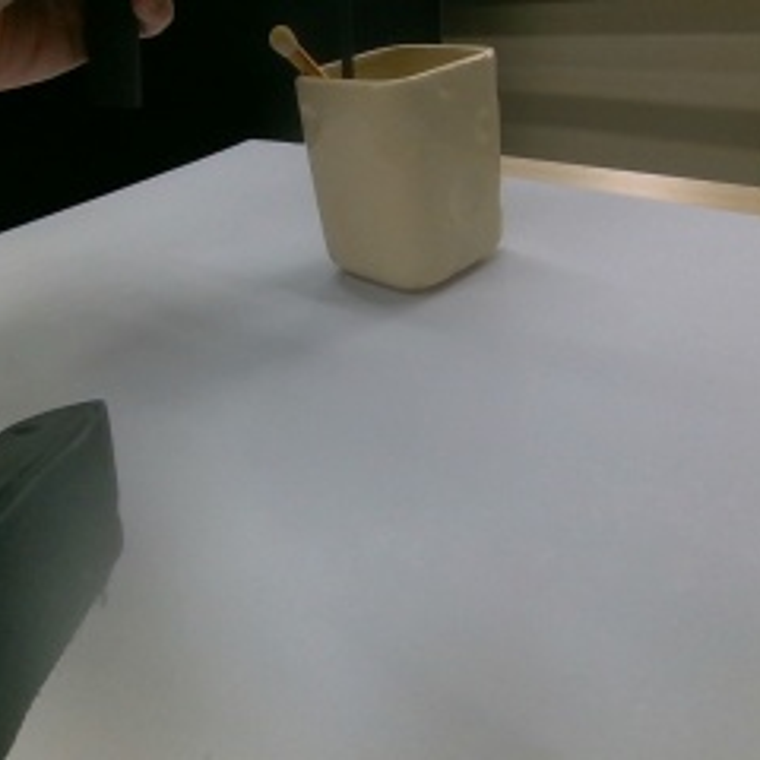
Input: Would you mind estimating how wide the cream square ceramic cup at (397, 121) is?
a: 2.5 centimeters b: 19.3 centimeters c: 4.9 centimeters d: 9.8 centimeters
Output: d: 9.8 centimeters
